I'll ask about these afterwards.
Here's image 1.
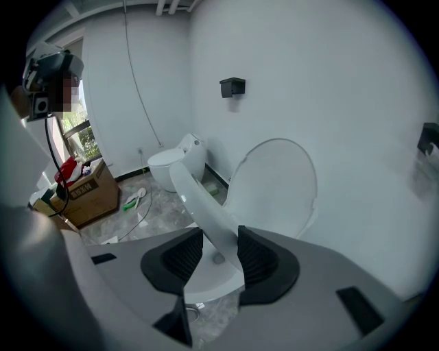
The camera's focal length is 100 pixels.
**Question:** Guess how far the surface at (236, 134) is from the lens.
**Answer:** About 824 mm

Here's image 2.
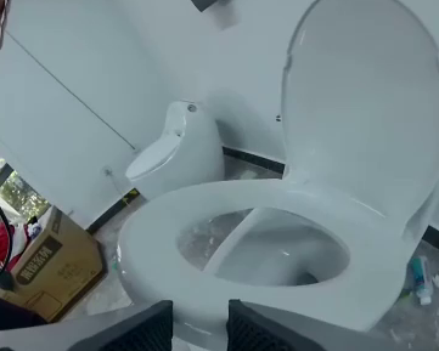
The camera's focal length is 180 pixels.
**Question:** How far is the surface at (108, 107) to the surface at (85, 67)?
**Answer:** About 384 mm

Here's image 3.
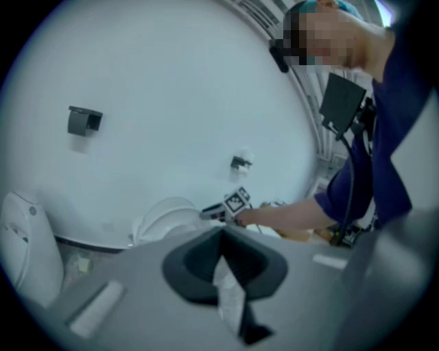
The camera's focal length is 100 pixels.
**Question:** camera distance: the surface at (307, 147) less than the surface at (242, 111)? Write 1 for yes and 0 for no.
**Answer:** 0

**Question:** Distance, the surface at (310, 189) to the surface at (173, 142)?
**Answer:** About 5454 mm

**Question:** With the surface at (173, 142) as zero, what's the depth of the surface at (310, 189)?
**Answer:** About 3166 mm

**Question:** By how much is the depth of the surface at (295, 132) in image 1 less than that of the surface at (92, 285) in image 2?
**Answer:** 508 mm

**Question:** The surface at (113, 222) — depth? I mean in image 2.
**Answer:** About 1513 mm

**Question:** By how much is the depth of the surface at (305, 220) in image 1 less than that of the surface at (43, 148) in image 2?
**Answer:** 920 mm

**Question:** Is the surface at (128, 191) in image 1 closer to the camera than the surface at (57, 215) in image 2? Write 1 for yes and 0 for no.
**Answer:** 0

